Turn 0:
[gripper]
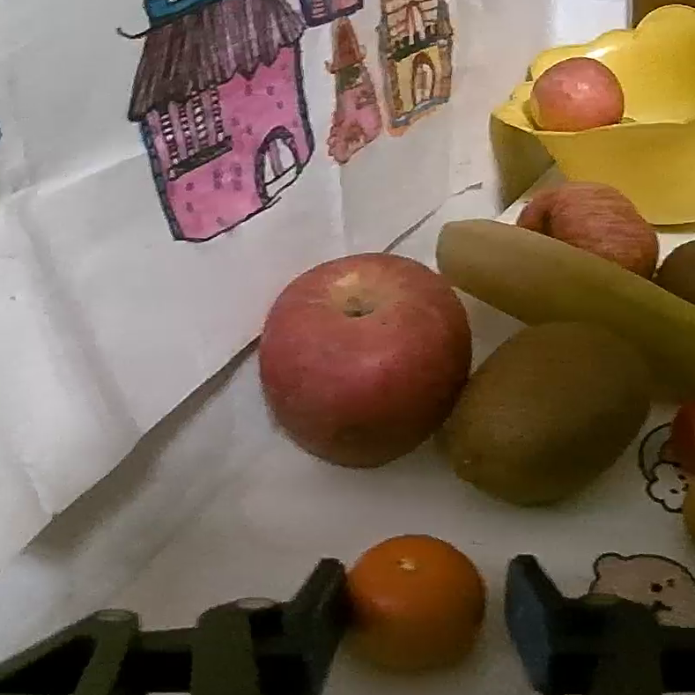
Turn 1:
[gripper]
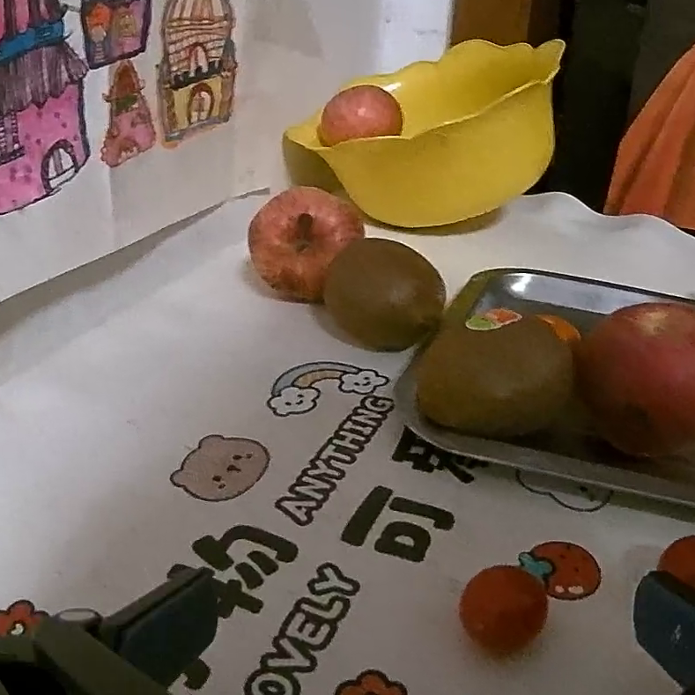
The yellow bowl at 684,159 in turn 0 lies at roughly 32cm from the camera.
